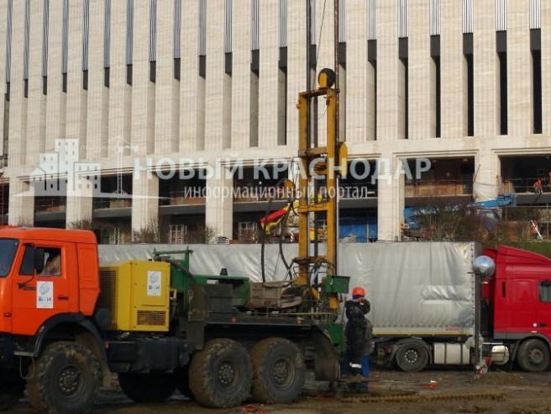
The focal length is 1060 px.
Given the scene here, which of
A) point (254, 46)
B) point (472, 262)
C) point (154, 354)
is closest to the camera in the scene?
point (154, 354)

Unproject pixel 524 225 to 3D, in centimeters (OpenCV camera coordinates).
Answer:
(1284, 92, 5529)

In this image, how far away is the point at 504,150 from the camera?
207ft

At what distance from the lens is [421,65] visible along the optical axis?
64.4 meters

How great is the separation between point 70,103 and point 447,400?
2324 inches

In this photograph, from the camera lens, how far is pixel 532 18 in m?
62.6

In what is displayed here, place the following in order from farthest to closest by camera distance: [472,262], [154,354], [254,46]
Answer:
[254,46]
[472,262]
[154,354]

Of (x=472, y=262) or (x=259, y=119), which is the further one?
(x=259, y=119)

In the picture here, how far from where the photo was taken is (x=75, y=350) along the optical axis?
54.7 ft

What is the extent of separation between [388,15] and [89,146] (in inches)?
909

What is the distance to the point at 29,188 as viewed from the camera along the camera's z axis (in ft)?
251

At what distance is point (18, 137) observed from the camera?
77.0 metres

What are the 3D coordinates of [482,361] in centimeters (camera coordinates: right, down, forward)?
(497, 370, 2586)

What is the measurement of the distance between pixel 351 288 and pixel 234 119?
40834mm

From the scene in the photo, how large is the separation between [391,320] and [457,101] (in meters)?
37.2

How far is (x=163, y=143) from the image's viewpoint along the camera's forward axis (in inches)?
2795

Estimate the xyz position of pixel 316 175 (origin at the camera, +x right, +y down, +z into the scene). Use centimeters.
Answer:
(90, -70, 2353)

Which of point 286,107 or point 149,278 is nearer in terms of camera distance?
point 149,278

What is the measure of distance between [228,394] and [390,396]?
3287 mm

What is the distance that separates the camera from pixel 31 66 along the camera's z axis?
76829mm

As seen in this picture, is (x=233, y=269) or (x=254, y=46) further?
(x=254, y=46)

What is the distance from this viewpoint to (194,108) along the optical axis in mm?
70127

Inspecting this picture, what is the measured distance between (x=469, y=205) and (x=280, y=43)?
1721 centimetres
